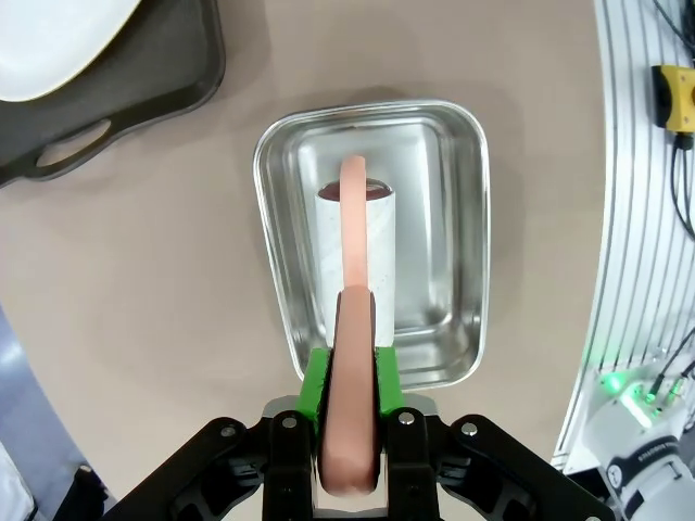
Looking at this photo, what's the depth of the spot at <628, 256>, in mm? Its depth is about 432 mm.
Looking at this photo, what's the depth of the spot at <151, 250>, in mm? Its depth is about 289 mm.
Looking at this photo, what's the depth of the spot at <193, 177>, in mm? Its depth is about 266 mm.
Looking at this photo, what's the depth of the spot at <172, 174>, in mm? Its depth is about 266 mm.
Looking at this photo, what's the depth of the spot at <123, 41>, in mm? Its depth is about 221 mm.
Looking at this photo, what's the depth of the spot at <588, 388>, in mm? Its depth is about 509 mm.
